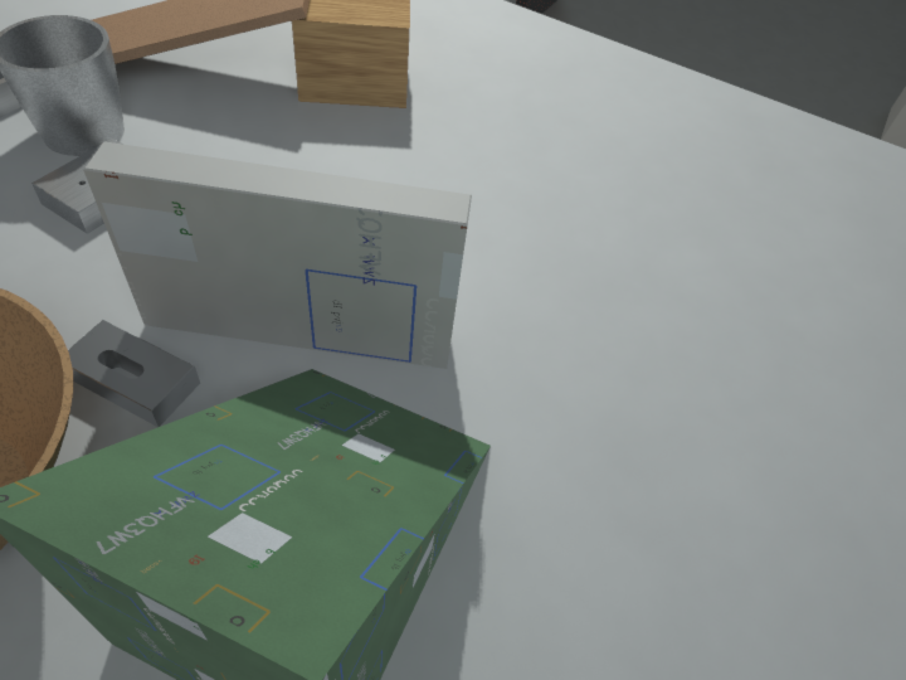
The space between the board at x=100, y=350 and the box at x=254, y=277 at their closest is 0.016 m.
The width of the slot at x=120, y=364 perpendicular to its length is 0.010 m.
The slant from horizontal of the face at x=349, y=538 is 40°.
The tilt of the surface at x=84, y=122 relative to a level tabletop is 82°.
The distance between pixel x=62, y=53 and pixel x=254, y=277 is 0.276 m.
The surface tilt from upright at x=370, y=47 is 0°.
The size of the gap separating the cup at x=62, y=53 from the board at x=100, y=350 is 0.170 m.
